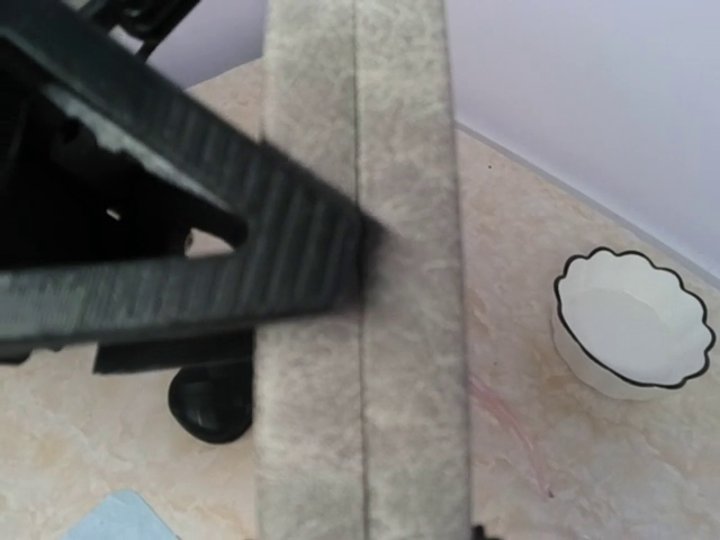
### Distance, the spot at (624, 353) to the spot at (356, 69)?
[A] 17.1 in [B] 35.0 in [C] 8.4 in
[A] 17.1 in

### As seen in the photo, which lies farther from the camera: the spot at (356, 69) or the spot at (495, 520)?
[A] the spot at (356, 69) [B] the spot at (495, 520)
[B] the spot at (495, 520)

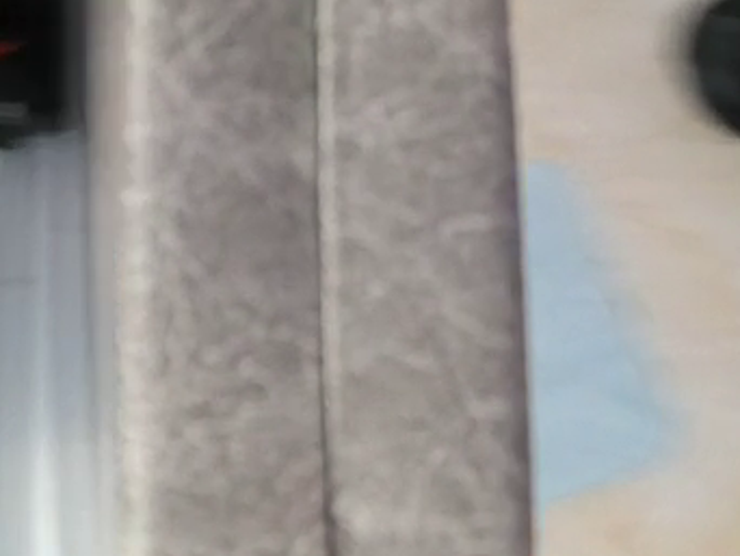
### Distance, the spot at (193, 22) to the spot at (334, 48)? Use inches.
0.5 in

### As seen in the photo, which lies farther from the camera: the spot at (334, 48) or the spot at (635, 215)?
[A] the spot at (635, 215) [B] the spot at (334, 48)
[A] the spot at (635, 215)

